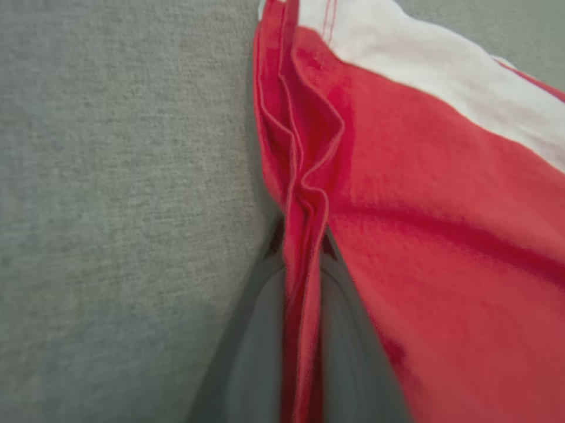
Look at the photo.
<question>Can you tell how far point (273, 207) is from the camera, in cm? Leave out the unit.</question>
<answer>9.2</answer>
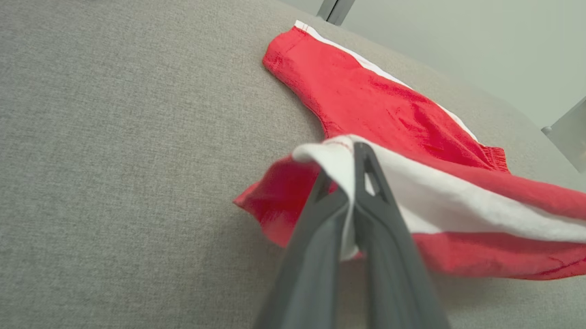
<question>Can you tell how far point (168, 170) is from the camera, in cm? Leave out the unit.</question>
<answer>22.4</answer>
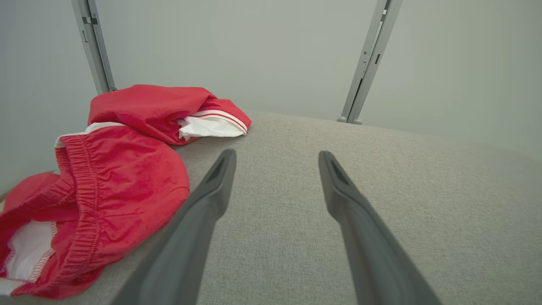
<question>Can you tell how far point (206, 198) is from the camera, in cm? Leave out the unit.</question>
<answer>7.4</answer>
